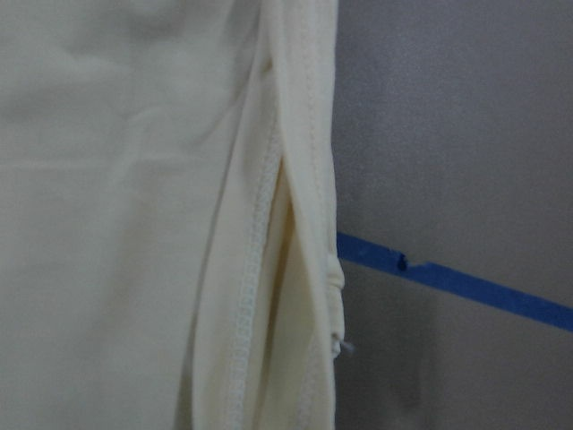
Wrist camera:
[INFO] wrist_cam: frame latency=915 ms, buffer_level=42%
Q1. Camera distance of the point at x=509, y=370?
A1. Around 0.173 meters.

Q2. distance the point at x=541, y=399 and the point at x=269, y=270
A2. Looks like 0.129 meters.

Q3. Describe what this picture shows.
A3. A close-up of cream-coloured fabric with stitched, folded edges lying on a grey surface that has a strip of blue tape on it.

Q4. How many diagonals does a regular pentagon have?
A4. A regular pentagon has five diagonals.

Q5. camera to the point at x=269, y=270 distance pls
A5. Around 0.153 meters.

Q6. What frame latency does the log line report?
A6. 915 ms

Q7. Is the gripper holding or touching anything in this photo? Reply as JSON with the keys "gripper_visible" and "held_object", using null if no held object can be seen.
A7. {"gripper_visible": false, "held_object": null}

Q8. Range to the point at x=114, y=114?
A8. Estimated at 0.156 meters.

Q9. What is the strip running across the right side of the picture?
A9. It looks like a strip of blue tape stuck to the grey surface.

